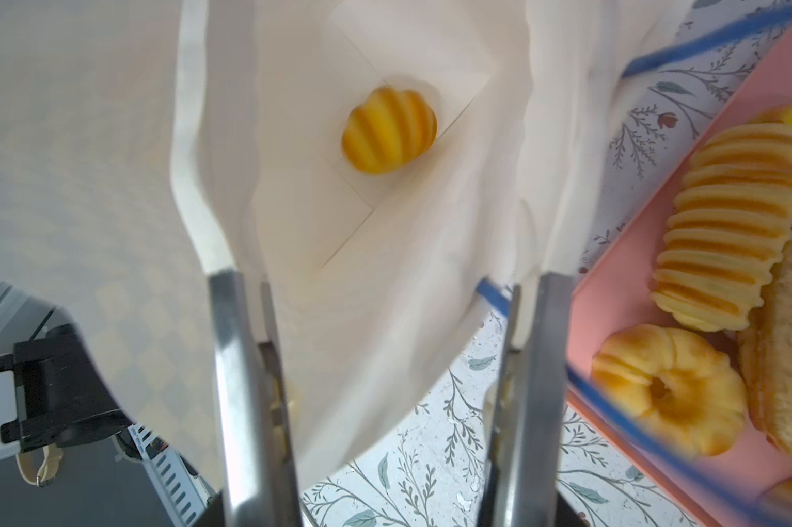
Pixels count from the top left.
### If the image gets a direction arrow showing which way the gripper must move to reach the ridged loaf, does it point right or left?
Right.

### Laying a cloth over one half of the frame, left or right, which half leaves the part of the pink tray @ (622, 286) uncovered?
Left.

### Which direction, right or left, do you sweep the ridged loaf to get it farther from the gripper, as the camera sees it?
Right.

